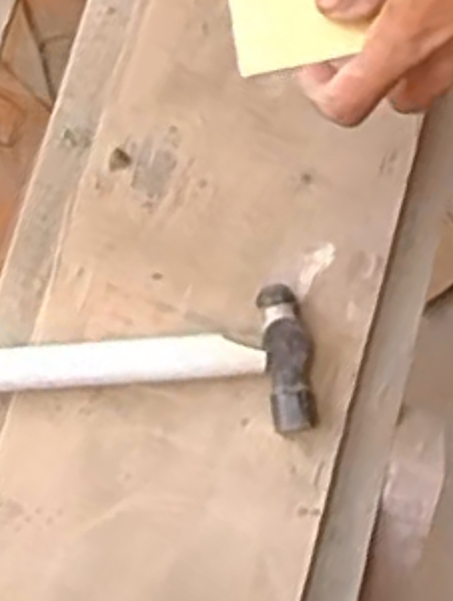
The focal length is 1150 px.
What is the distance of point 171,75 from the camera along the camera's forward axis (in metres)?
0.74

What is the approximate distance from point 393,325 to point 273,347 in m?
0.10

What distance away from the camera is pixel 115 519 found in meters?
0.71

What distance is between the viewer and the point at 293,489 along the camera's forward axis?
72.8 cm

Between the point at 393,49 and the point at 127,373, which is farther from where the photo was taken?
the point at 127,373

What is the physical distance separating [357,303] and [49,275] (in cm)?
19.9

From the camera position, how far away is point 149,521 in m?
0.71

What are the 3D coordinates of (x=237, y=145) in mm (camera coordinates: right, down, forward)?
(7, -101, 745)

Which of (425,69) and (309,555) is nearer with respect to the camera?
(425,69)

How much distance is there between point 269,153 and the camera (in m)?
0.74

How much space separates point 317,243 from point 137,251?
4.60 inches

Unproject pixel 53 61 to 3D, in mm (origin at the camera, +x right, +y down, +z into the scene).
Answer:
(-268, -370, 1747)

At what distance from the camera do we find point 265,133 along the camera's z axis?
0.75 metres

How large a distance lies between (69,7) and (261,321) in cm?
117.4

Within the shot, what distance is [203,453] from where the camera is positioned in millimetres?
722

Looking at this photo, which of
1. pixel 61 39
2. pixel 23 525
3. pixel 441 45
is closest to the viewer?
pixel 441 45

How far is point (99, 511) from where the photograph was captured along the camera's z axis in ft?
2.34

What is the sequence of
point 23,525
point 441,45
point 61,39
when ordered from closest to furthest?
1. point 441,45
2. point 23,525
3. point 61,39

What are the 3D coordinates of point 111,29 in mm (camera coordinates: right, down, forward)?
(-77, -181, 753)

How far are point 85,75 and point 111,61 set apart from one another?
0.02m

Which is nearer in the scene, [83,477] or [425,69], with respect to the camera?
[425,69]

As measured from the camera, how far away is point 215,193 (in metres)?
0.74

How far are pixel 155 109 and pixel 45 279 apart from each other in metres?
0.13
